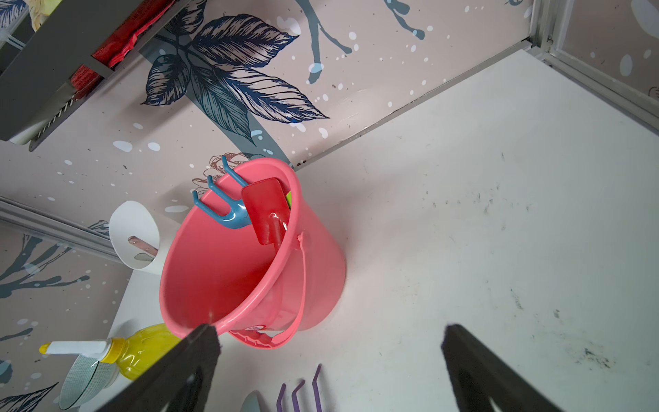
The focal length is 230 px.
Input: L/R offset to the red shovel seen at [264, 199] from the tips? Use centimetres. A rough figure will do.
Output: Left 10 centimeters.
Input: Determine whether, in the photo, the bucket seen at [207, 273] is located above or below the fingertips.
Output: Above.
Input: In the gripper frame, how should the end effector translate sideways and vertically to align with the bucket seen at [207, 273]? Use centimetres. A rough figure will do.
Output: Left 18 centimeters, down 15 centimeters.
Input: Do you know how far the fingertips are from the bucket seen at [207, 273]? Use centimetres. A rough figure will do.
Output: Approx. 31 centimeters.
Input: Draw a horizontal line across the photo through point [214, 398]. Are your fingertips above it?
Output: Yes.
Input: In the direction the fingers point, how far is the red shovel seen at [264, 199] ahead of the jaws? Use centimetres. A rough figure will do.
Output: Approx. 24 centimeters.
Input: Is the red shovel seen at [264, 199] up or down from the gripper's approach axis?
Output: Down.
